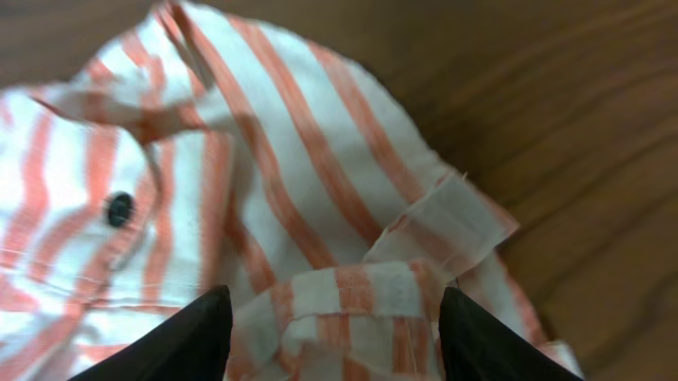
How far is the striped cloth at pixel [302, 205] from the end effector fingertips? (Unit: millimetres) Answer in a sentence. The striped cloth at pixel [302, 205] sits 51 mm from the gripper's fingertips.
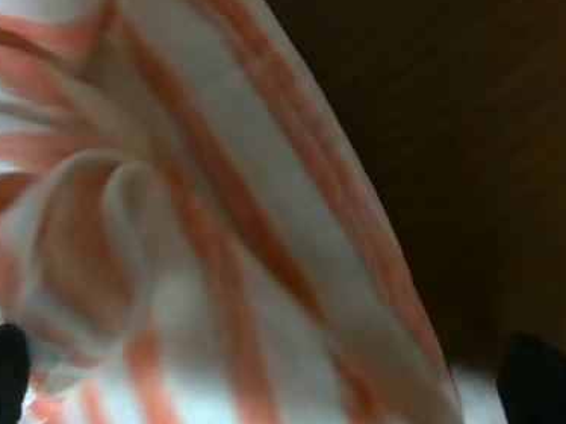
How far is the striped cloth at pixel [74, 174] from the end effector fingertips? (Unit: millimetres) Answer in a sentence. The striped cloth at pixel [74, 174] sits 59 mm from the gripper's fingertips.
